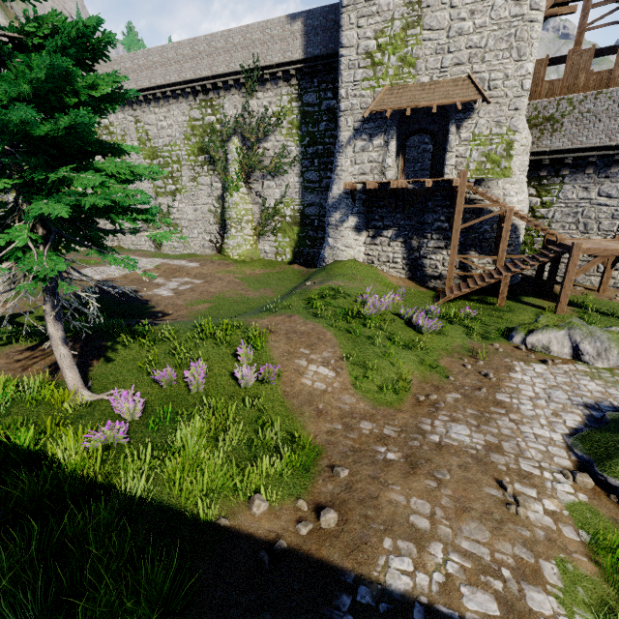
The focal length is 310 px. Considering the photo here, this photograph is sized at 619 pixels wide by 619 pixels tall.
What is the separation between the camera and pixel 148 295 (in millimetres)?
17719

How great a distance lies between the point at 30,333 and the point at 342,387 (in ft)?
36.2

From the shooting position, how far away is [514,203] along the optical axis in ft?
55.4

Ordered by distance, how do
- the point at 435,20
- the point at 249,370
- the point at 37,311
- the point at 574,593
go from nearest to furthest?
the point at 574,593
the point at 249,370
the point at 37,311
the point at 435,20

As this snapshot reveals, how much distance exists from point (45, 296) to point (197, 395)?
3.93 metres

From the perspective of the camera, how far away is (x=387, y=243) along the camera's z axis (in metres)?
20.0

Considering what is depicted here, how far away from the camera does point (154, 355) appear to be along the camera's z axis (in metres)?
9.78

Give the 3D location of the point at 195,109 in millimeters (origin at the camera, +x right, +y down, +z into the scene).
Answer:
(-9180, -16133, 25000)

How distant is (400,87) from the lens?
1703 cm

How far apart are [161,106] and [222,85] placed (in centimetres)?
642

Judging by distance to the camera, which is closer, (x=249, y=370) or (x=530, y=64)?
(x=249, y=370)

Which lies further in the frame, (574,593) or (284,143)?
(284,143)

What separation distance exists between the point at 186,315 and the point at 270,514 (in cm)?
1186

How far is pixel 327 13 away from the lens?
19.4 m

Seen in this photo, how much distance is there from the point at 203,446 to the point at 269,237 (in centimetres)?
2197

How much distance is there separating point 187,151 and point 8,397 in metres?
25.2

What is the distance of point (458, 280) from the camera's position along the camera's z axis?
18.3 metres

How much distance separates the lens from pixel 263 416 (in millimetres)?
6984

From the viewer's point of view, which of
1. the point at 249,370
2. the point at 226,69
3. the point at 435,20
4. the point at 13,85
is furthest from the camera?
the point at 226,69

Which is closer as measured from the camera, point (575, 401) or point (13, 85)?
point (13, 85)

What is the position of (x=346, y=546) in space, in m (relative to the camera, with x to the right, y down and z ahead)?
(0.54, 3.45, 4.50)

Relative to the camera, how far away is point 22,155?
6125mm

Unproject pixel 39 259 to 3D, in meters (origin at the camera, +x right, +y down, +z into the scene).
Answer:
(-4.96, -0.91, 5.68)
